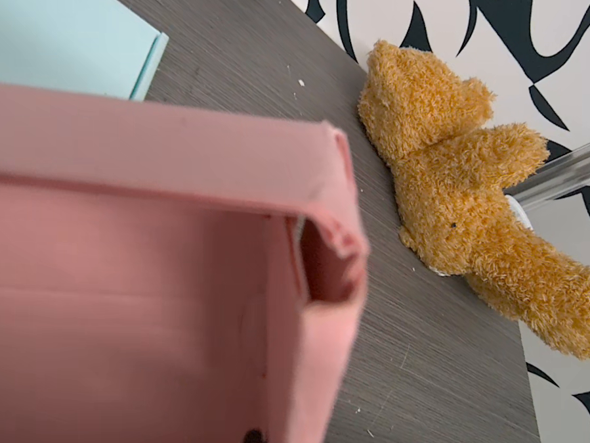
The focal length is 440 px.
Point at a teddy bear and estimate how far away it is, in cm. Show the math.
Position in the image: (464, 182)
Opposite edges: (432, 269), (545, 145)
Size in the image = √((545 − 432)² + (269 − 145)²) = 168 px
True size ≈ 14.7 cm
Depth = focal length × true size / size in the image = 440 × 14.7 / 168 = 38.5 cm
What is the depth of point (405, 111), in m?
0.41
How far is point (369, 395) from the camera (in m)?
0.34
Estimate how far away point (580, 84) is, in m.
0.58
